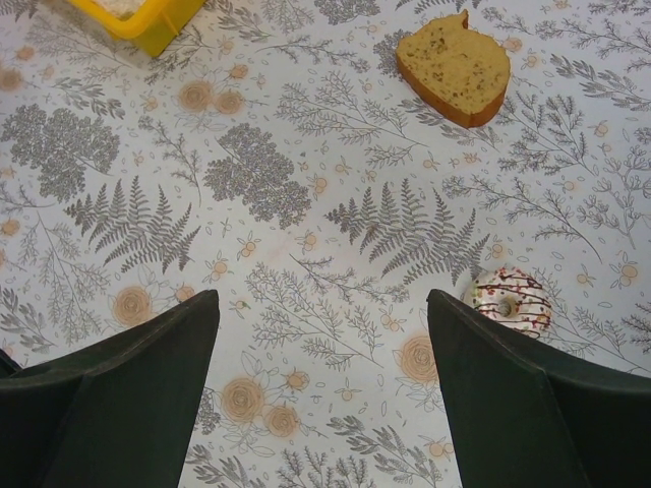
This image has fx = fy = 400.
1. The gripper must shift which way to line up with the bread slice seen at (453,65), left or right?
Right
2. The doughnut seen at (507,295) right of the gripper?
Yep
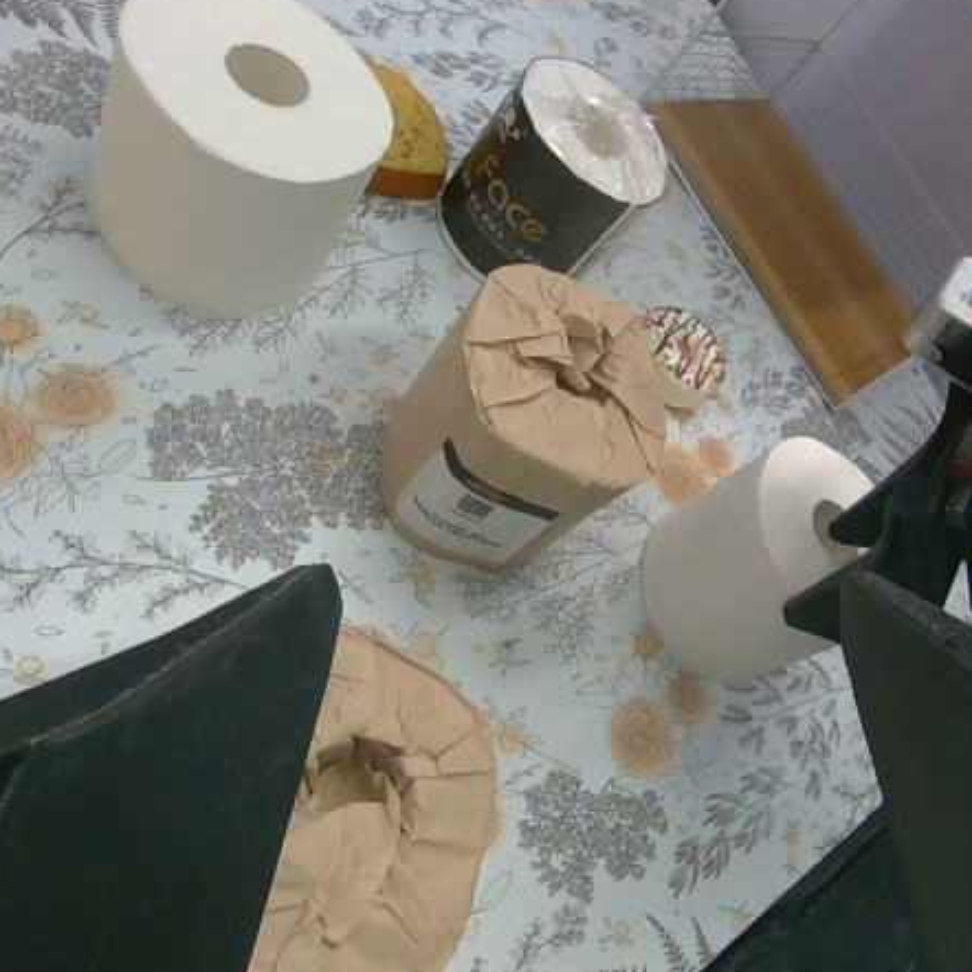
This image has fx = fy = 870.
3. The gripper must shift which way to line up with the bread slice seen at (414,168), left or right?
Left
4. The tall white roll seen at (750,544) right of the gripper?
Yep
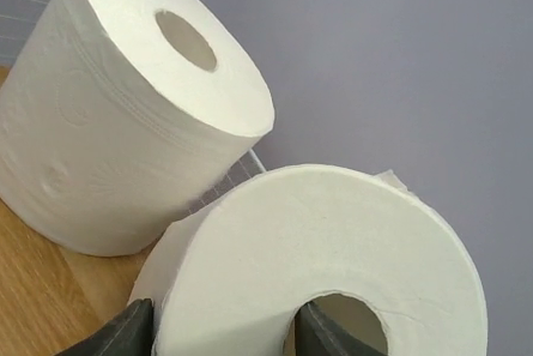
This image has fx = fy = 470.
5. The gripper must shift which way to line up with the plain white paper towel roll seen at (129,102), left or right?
Left
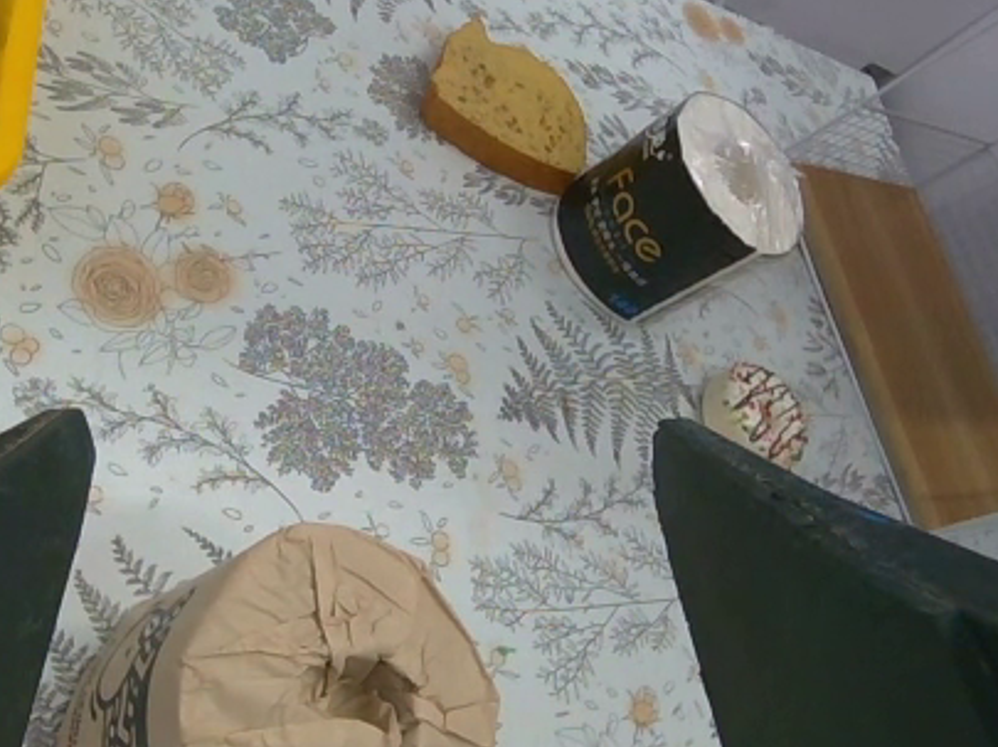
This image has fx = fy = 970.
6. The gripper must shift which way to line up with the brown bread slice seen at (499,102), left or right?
Right
